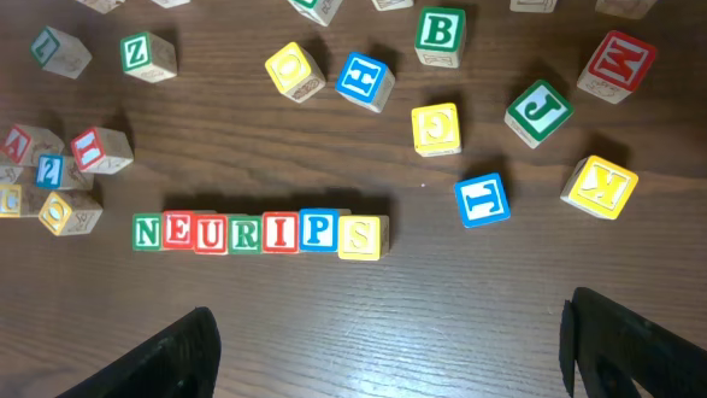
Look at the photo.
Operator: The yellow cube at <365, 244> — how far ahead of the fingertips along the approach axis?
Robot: ~15.9 centimetres
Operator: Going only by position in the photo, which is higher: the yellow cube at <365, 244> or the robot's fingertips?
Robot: the yellow cube at <365, 244>
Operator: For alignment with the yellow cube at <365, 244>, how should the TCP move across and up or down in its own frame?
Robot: left 1.2 centimetres / down 7.5 centimetres
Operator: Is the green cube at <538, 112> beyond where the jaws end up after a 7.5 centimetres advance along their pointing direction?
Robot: yes
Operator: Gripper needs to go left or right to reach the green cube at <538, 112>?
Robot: right
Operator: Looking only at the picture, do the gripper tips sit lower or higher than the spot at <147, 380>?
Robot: higher
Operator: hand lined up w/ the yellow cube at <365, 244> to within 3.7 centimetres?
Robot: no
